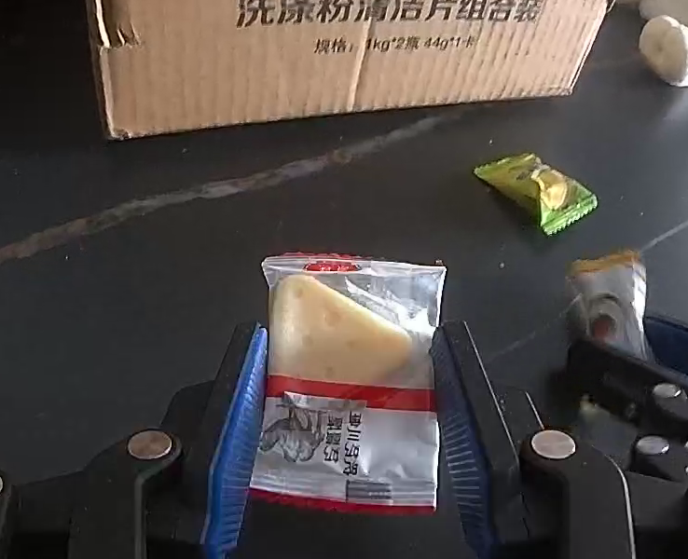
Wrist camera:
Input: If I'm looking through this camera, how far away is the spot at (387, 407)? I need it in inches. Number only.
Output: 4.5
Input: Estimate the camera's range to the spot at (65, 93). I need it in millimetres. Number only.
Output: 226
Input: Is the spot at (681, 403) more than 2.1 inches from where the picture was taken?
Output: yep
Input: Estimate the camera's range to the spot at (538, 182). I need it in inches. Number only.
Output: 8.5
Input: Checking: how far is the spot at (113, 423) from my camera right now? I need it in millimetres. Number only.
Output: 148
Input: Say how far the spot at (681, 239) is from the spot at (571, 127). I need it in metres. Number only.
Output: 0.081
